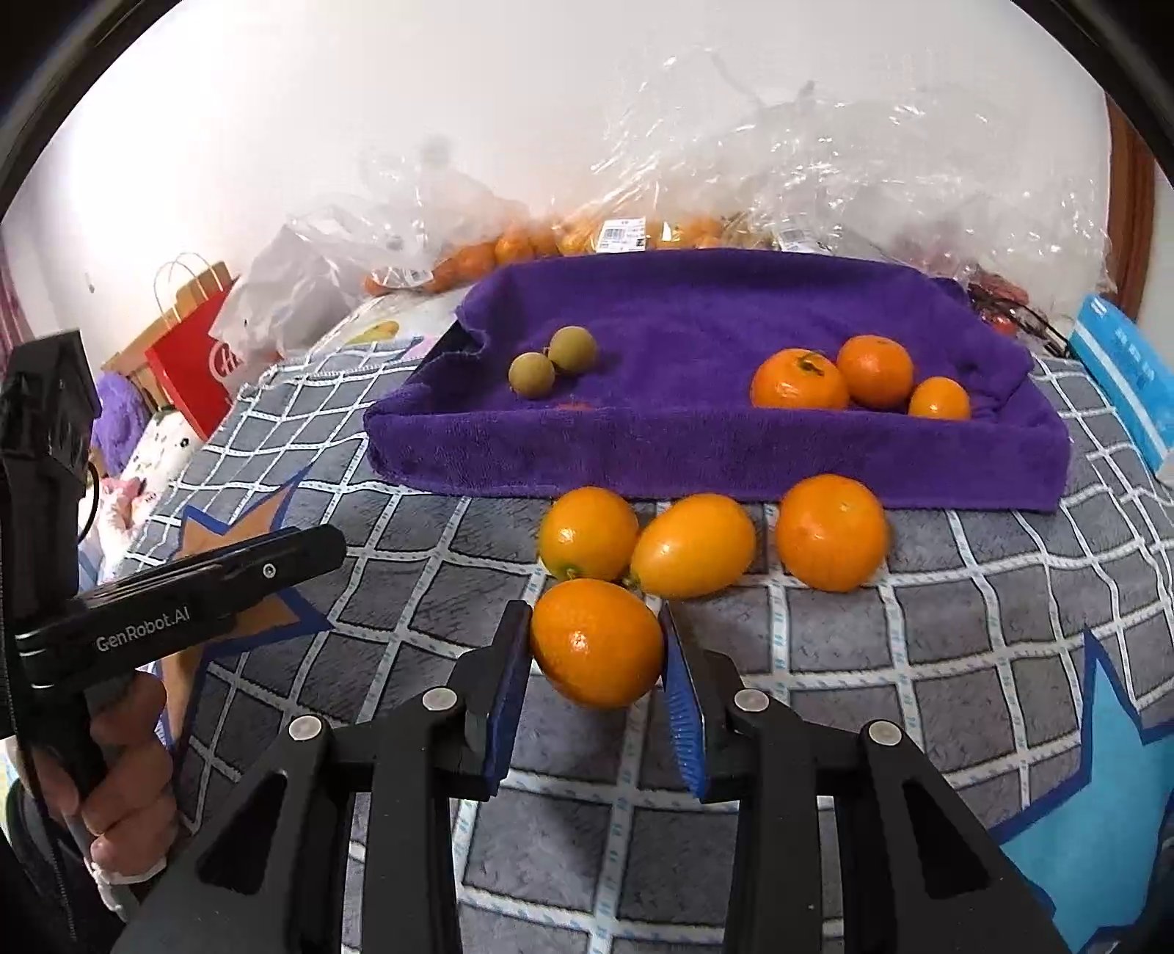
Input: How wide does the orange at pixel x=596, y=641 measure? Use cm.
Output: 3.2 centimetres
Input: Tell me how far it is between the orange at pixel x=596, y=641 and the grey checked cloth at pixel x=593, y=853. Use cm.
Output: 6.0 centimetres
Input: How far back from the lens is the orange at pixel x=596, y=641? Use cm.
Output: 9.7 centimetres
